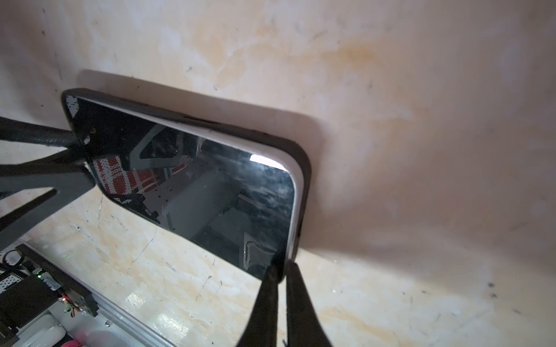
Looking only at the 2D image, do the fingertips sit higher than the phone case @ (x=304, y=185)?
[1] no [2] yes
1
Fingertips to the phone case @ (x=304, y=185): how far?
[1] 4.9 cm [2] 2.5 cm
1
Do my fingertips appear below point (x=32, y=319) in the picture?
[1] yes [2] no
2
